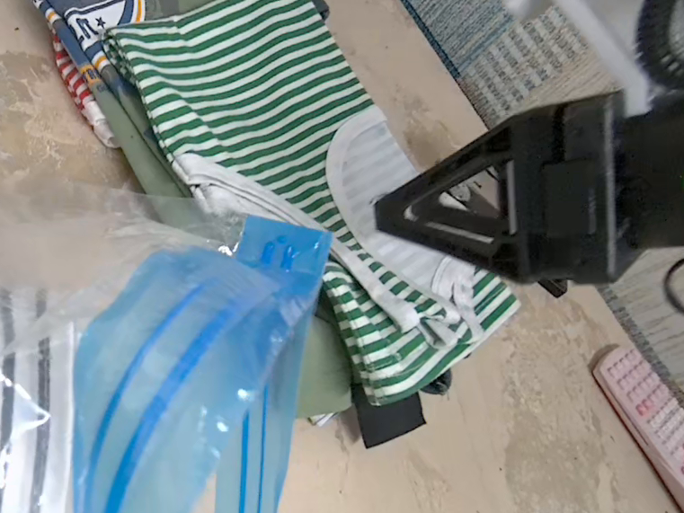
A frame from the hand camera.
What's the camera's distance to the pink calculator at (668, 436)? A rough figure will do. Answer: 0.60m
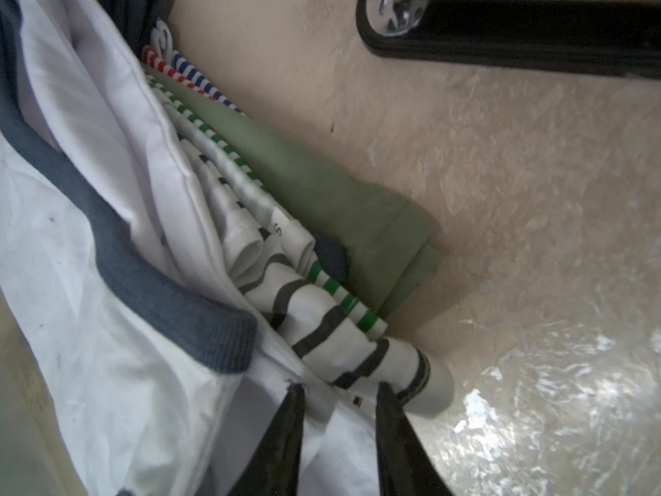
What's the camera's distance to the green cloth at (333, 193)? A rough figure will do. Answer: 0.12m
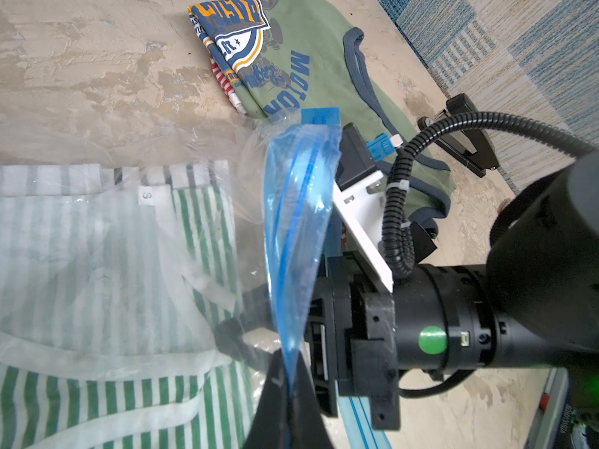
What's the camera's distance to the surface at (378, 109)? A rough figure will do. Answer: 0.33m
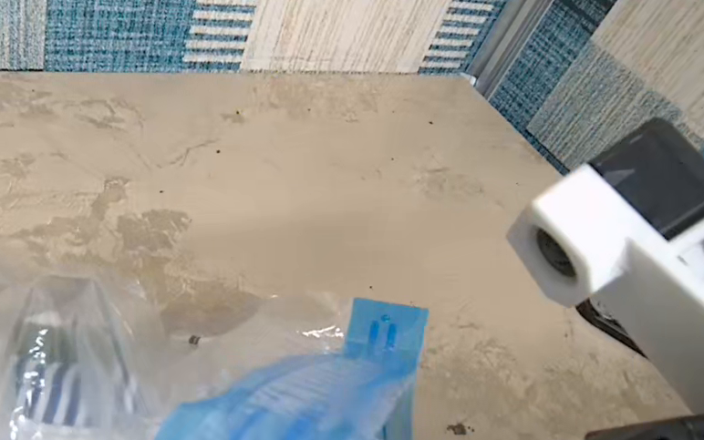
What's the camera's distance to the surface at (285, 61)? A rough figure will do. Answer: 0.68m
